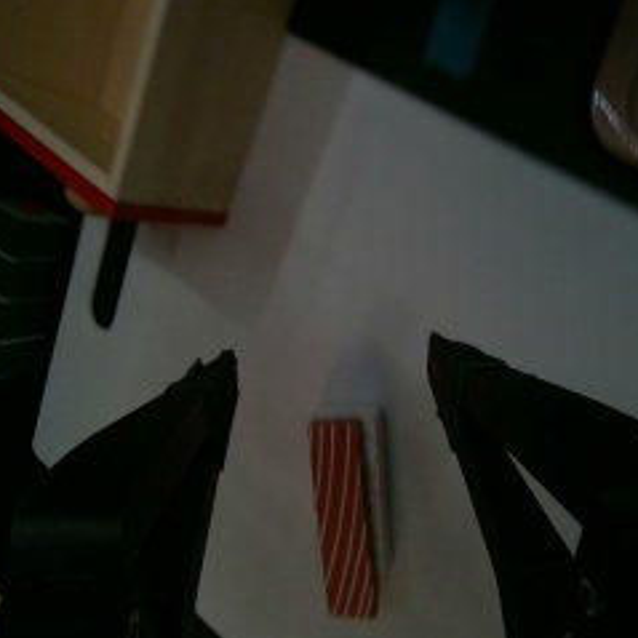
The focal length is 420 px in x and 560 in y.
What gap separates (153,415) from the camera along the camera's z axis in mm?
99

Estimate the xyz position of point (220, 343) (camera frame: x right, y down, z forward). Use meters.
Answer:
(-0.061, 0.011, 0.259)

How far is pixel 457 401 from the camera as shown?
0.125 meters

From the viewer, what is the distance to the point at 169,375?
0.274 meters

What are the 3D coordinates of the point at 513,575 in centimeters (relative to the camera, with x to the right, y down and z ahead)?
(4.7, 4.7, 10.2)

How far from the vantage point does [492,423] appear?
0.345ft

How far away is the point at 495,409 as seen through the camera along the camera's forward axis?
0.103m

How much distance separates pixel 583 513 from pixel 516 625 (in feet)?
0.130

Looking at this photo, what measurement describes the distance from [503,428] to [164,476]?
7.7 cm

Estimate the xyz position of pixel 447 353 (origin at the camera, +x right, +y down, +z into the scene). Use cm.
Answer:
(3.9, 0.8, 12.9)

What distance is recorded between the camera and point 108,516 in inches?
2.80

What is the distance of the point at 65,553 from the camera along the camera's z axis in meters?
0.070

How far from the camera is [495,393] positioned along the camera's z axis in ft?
0.338

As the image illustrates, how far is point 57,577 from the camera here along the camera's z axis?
70 mm
